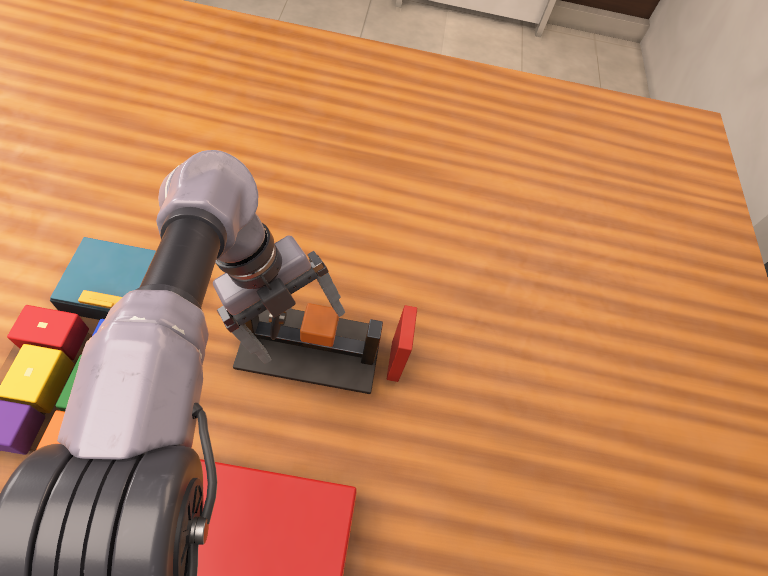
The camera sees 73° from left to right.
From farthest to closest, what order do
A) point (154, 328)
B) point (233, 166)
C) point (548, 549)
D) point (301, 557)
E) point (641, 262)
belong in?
point (641, 262) → point (548, 549) → point (301, 557) → point (233, 166) → point (154, 328)

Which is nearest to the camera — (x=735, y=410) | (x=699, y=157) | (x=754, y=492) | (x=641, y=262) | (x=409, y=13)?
(x=754, y=492)

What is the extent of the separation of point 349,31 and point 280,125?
169.1 cm

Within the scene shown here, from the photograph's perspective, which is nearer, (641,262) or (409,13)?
(641,262)

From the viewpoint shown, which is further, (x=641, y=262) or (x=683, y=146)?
(x=683, y=146)

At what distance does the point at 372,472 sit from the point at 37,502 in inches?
21.54

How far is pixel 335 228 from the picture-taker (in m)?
0.99

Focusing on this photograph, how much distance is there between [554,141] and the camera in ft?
3.90

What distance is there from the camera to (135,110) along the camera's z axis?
1.07 metres

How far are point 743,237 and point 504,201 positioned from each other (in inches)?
20.58

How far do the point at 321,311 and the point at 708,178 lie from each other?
97.5 centimetres

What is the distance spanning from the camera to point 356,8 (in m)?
2.64

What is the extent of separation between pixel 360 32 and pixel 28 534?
104.59 inches

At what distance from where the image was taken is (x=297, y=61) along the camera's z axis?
3.988 ft

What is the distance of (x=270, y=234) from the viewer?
0.58m

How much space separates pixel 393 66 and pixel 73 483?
1.17 m

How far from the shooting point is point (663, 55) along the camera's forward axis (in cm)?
252.2

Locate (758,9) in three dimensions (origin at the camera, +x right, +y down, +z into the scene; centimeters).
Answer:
(134.8, -100.2, 188.3)

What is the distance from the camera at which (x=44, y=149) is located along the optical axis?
3.254 ft

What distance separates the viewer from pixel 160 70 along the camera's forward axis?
114.1 centimetres

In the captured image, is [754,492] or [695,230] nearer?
[754,492]

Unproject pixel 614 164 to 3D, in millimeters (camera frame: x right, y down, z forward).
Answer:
(518, -278, 1177)

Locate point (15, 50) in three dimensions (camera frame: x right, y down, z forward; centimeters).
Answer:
(-78.5, -50.6, 111.5)
